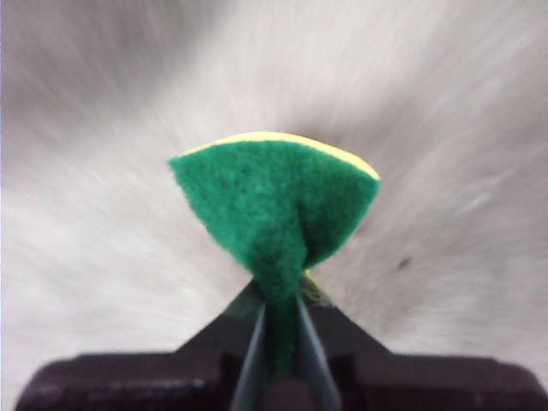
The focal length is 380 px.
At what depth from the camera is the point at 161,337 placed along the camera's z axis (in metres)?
0.183

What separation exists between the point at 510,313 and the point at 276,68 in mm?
154

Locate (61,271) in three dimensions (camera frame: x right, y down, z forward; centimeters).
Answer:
(-10.3, 3.2, 18.2)

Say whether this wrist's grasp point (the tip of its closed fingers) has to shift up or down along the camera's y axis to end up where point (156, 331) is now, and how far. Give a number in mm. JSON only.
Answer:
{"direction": "down", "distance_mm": 34}

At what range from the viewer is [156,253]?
181mm

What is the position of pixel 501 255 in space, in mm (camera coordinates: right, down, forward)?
(99, 23, 175)

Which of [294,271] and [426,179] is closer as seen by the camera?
[294,271]

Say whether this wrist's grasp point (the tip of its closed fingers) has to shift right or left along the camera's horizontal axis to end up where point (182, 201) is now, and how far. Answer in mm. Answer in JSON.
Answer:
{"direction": "left", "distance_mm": 45}

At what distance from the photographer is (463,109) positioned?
0.569ft

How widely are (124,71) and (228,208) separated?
0.095m

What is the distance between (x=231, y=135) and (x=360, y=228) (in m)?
0.072

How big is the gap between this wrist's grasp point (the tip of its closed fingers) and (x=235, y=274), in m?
0.051

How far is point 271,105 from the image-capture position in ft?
0.582

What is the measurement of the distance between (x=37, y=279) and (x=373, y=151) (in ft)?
0.554

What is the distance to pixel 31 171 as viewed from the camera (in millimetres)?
175

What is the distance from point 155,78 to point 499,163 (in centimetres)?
15.7

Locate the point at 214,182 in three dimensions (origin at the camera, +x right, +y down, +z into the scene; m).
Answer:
(-0.021, -0.007, 0.123)

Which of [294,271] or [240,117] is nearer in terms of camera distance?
[294,271]

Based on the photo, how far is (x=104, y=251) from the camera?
0.179 metres

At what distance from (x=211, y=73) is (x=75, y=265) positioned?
0.357 ft

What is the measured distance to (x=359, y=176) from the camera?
0.449ft

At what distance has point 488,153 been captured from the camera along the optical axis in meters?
0.174

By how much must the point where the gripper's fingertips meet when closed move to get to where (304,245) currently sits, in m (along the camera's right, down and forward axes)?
(0.007, -0.013, -0.015)

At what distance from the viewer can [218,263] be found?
181 mm
